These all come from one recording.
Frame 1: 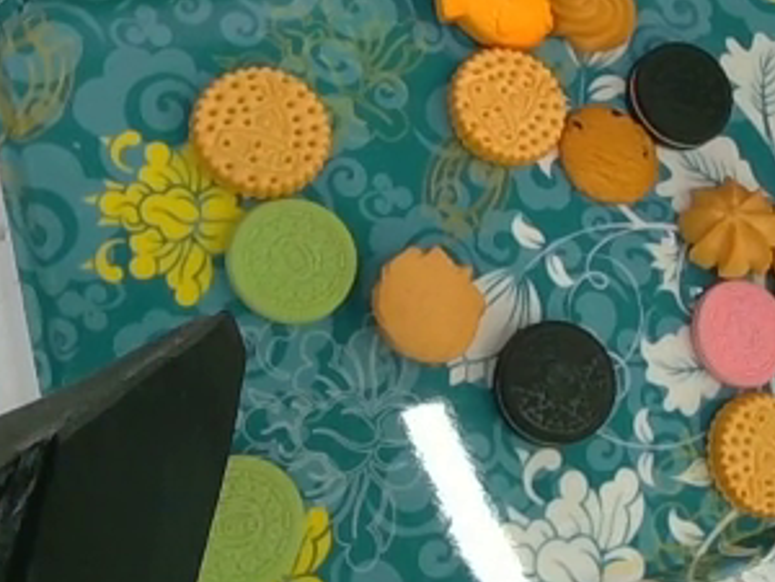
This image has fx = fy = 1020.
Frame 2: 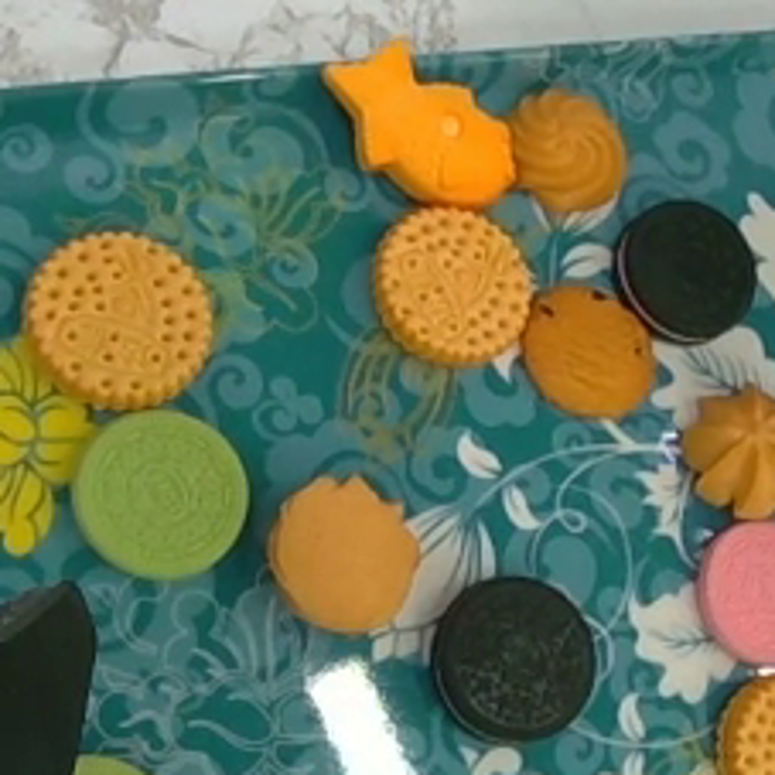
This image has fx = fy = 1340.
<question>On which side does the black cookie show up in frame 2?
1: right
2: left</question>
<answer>1</answer>
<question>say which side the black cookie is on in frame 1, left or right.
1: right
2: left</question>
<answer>1</answer>
